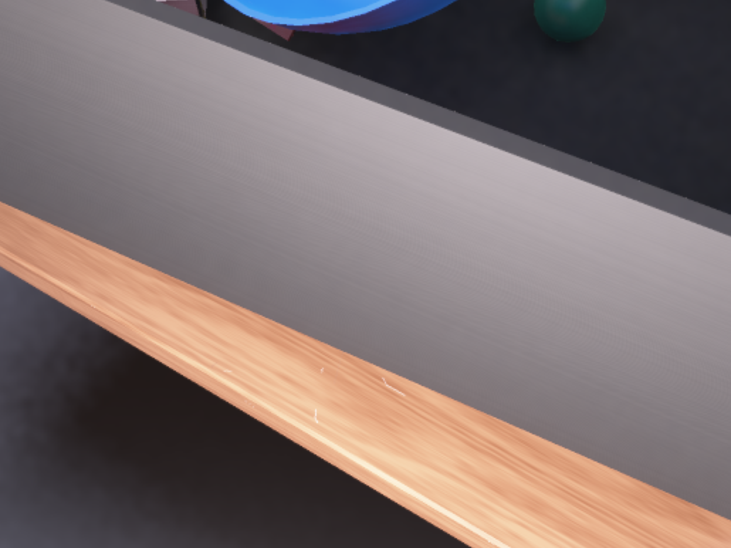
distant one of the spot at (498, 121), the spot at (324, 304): The spot at (498, 121).
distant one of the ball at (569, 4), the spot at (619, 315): The ball at (569, 4).
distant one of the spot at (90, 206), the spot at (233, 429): The spot at (233, 429).
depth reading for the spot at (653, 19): 680 mm.
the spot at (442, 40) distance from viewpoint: 683 mm.
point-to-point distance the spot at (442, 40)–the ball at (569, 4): 78 mm.
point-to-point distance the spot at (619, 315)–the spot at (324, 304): 167 mm.
